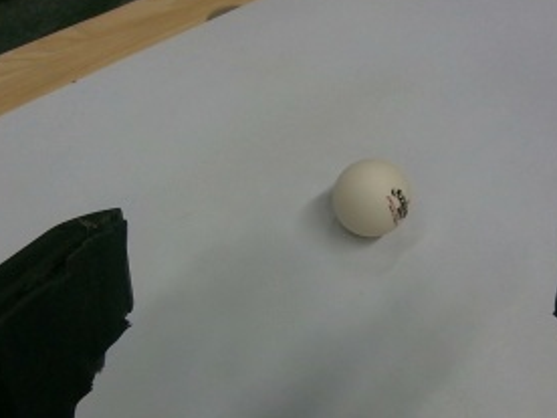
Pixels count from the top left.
The ball at [370, 198] and the point at [83, 243]: which one is nearer to the camera?
=> point at [83, 243]
Could you estimate how far the point at [428, 307] is from the camera? Report lengths in centimetres. Round it. Just the number.
=> 21
Say how far the ball at [370, 198] is from the point at [49, 43]. Report lengths in centimetres. Round it. Just the number.
=> 31
Give me the range from the camera to the point at [49, 43]. Report lengths in centimetres. Round it. Just the number.
=> 37
